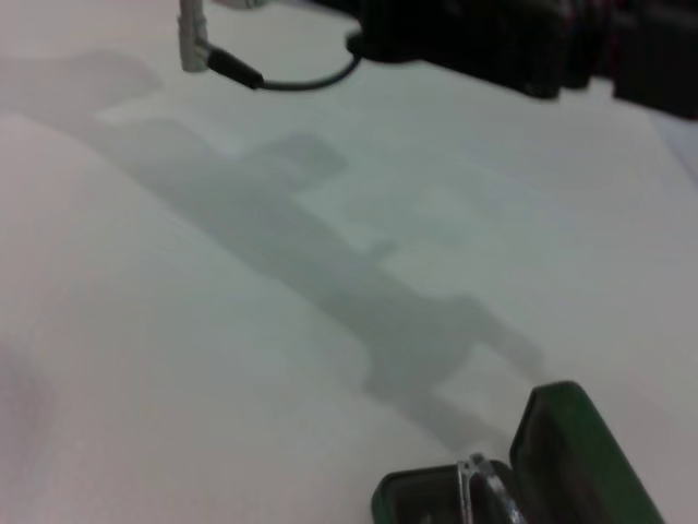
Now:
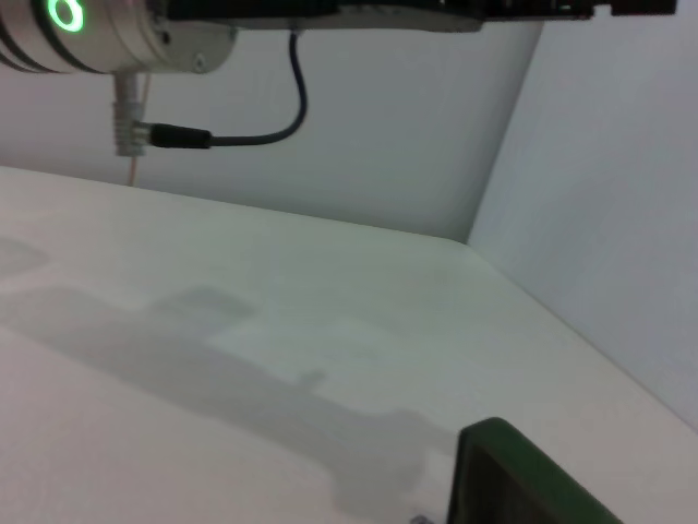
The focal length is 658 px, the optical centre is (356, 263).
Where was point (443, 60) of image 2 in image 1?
out of view
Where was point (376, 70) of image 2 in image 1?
out of view
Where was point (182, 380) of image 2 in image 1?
[300, 248]
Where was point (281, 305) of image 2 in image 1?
[408, 164]
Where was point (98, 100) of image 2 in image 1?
out of view
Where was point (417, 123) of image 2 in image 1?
out of view
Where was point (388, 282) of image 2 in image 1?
[527, 141]
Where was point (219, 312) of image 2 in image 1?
[344, 170]
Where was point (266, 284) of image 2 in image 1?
[396, 136]
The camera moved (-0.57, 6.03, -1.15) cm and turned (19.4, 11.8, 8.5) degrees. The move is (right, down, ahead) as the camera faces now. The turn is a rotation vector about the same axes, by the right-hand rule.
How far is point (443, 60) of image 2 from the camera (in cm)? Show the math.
Match in image 1: out of view, so can't triangulate
Depth ≈ 63.4 cm
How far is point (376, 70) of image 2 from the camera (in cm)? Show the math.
Match in image 1: out of view, so can't triangulate
Depth ≈ 61.6 cm
